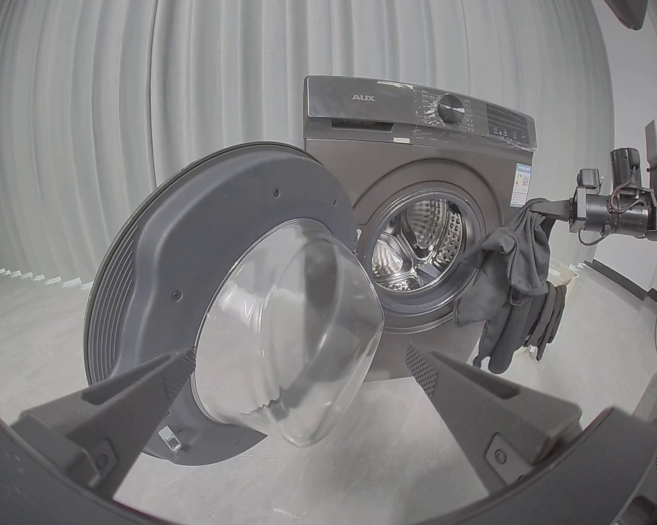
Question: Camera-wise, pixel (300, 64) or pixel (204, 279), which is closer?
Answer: pixel (204, 279)

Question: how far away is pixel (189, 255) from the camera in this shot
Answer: 14.6 cm

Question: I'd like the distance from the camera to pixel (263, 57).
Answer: 65.7 cm

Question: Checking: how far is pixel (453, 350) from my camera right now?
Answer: 71.3 cm

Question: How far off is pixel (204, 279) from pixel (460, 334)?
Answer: 76.4 cm

